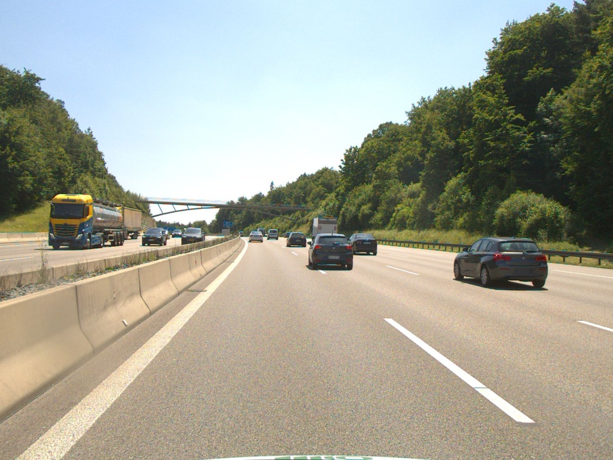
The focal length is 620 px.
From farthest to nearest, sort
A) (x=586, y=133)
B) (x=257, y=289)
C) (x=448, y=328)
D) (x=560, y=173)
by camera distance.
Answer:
(x=560, y=173), (x=586, y=133), (x=257, y=289), (x=448, y=328)

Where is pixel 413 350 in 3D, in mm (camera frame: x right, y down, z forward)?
(1396, 1499, 8158)

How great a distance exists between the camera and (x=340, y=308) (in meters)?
12.5

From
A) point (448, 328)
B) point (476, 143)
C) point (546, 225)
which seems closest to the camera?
point (448, 328)

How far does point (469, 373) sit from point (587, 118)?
5674 cm

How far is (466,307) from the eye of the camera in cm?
1298

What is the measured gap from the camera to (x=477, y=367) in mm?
7214

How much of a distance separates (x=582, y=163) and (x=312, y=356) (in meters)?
55.6

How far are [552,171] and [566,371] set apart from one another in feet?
208

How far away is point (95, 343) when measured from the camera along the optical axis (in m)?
7.44

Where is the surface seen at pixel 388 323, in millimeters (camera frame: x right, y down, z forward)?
(1390, 1513, 10519)

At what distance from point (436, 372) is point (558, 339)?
3202 mm

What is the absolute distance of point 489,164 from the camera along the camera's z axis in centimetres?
6969

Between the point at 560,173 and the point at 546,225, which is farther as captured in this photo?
the point at 560,173

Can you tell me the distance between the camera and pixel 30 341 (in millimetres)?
5734

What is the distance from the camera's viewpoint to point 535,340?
908 centimetres

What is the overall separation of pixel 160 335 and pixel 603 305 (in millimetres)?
9973

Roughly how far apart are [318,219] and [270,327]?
64.9 meters

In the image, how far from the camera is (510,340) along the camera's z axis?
9.05 m

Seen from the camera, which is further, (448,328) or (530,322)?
(530,322)

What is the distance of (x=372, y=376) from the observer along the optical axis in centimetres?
657

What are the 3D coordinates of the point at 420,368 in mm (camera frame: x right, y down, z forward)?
(1287, 1486, 7014)

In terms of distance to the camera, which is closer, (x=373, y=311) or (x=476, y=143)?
(x=373, y=311)
